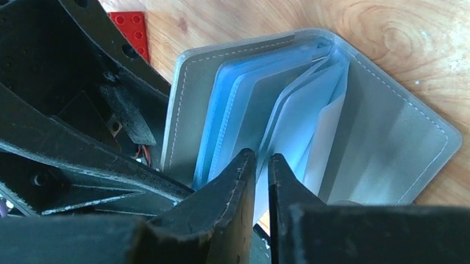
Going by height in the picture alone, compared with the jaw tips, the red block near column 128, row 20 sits higher.
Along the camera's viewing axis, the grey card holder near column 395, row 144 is 15 centimetres out.
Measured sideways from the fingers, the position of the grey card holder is 6 centimetres to the right.
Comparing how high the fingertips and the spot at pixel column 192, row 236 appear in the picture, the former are higher.
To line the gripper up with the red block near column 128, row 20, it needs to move 15 centimetres to the left.
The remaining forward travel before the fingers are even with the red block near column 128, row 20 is 21 centimetres.
